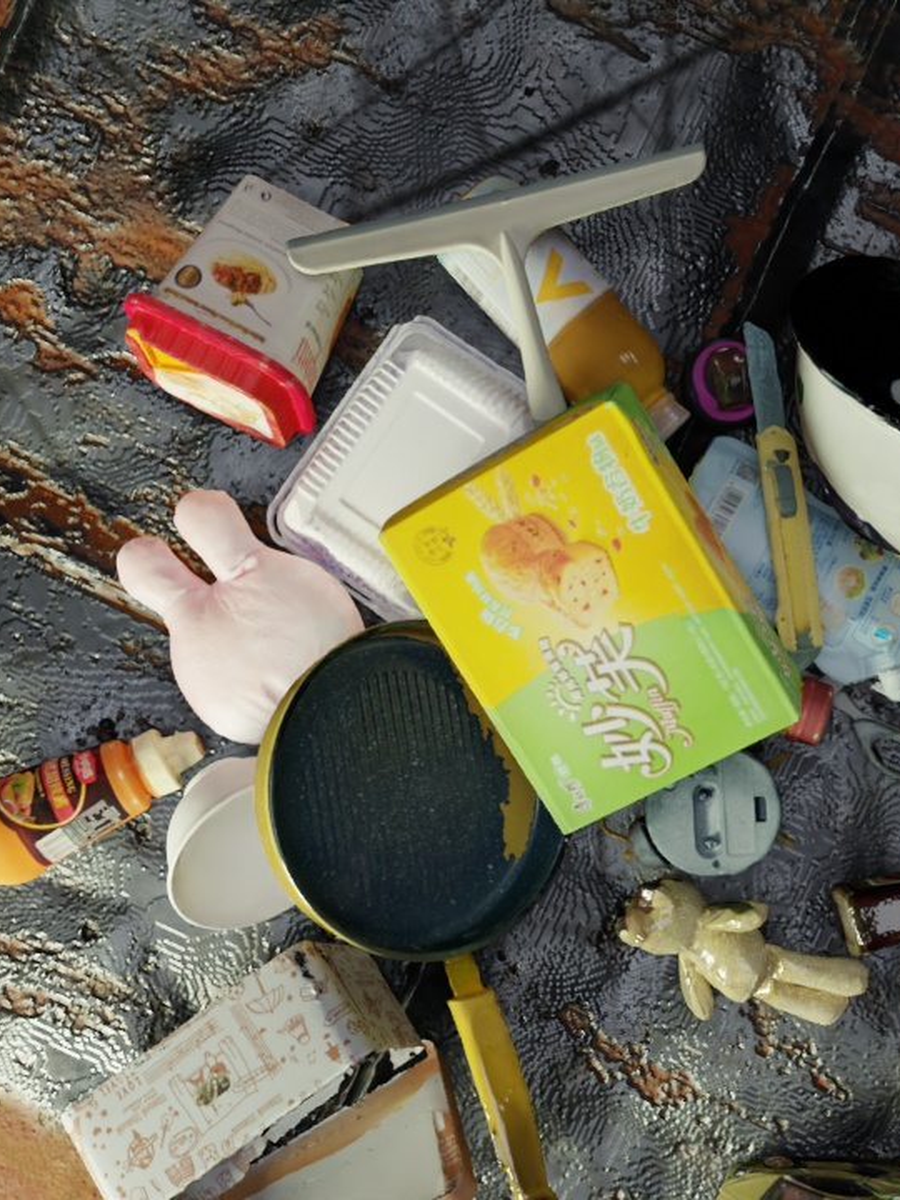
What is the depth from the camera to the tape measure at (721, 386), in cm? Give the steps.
Opposite edges: (723, 338), (723, 424)
Actual size across the view ≈ 5.3 cm
Size in pixels = 424 − 338 = 86 px
Focal length ≈ 1530 px
Depth = focal length × actual size / size in pixels = 1530 × 5.3 / 86 = 94.3 cm
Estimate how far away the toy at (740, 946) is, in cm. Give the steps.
Opposite edges: (628, 900), (836, 1021)
Actual size across the view ≈ 14.8 cm
Size in pixels = √((836 − 628)² + (1021 − 900)²) = 241 px
Depth = focal length × actual size / size in pixels = 1530 × 14.8 / 241 = 94.0 cm
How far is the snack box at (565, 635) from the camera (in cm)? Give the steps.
Opposite edges: (498, 451), (690, 775)
Actual size across the view ≈ 21.3 cm
Size in pixels = √((690 − 498)² + (775 − 451)²) = 377 px
Depth = focal length × actual size / size in pixels = 1530 × 21.3 / 377 = 86.4 cm
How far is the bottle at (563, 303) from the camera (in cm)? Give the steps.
Opposite edges: (463, 193), (680, 426)
Actual size across the view ≈ 19.5 cm
Size in pixels = √((680 − 463)² + (426 − 193)²) = 318 px
Depth = focal length × actual size / size in pixels = 1530 × 19.5 / 318 = 93.8 cm
